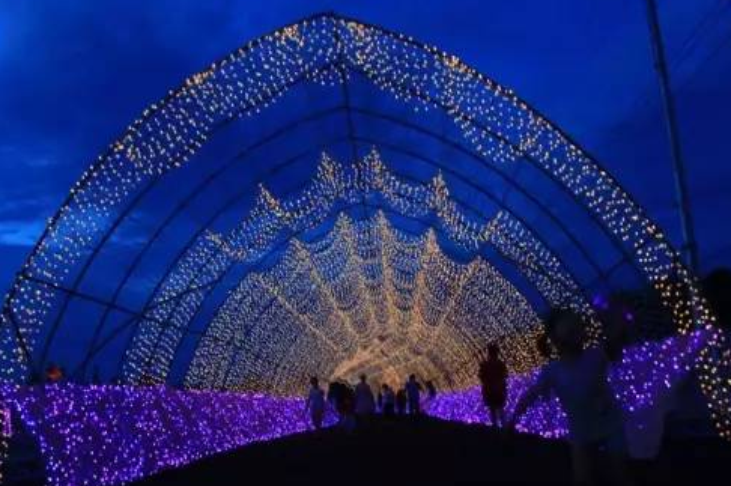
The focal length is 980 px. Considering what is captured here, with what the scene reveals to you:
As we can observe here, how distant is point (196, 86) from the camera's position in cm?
1181

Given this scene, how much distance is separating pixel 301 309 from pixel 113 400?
62.1ft

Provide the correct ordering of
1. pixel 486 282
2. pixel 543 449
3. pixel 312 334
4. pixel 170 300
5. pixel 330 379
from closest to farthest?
pixel 543 449 < pixel 170 300 < pixel 486 282 < pixel 312 334 < pixel 330 379

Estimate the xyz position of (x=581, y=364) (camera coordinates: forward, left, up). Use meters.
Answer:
(4.92, -1.08, -0.61)

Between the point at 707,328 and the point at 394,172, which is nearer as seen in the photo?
the point at 707,328

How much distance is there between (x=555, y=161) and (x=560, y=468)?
4.14 meters

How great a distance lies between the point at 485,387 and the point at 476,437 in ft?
3.34

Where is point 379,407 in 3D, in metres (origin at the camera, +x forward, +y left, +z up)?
(63.27, -0.93, -10.61)

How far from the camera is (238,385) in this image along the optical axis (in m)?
29.1

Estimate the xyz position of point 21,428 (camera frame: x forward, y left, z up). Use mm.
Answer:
(11240, 3999, -2151)

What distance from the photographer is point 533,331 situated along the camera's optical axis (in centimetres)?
2343

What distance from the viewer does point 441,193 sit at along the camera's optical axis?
17.9 m

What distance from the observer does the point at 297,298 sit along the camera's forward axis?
2916 centimetres

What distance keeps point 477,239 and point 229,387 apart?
11.0m

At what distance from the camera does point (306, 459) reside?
1480 centimetres

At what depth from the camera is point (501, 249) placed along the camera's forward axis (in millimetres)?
19241

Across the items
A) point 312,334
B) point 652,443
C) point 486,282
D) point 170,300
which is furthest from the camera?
point 312,334

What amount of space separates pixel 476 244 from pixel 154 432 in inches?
339

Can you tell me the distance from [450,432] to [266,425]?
6381mm

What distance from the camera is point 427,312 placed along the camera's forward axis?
1291 inches

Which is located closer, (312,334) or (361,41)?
(361,41)

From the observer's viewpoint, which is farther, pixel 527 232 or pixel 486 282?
pixel 486 282

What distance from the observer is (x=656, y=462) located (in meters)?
10.1
